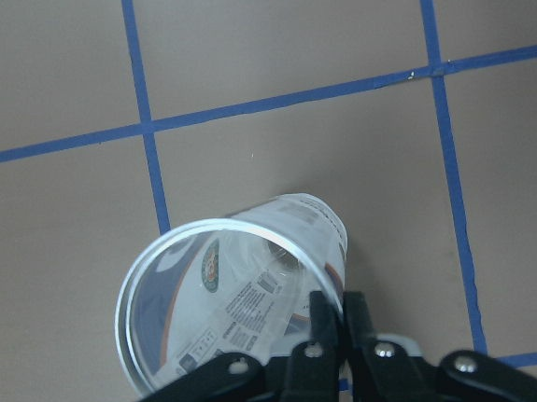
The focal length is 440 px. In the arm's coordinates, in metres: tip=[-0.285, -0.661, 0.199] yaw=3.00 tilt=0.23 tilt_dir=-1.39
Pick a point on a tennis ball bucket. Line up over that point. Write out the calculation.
Tennis ball bucket: pixel (220, 285)
Where the gripper would land: (337, 320)
Error right in the picture ≈ -0.064 m
Error up in the picture ≈ 0.003 m
Picture right, in the arm's axes = (cos(yaw), sin(yaw)) = (cos(3.00), sin(3.00)) = (-0.990, 0.141)
Picture up, in the arm's axes = (-sin(yaw), cos(yaw)) = (-0.141, -0.990)
Move = error right * picture right + error up * picture up = -0.064 * (-0.990, 0.141) + 0.003 * (-0.141, -0.990) = (0.063, -0.012) m
New position = tip + move = (-0.285, -0.661) + (0.063, -0.012) = (-0.222, -0.673) m
Distance to move = sqrt(0.063^2 + (-0.012)^2) = 0.064 m
Already lined up (within 0.02 m)? 0.064 >= 0.02, so no
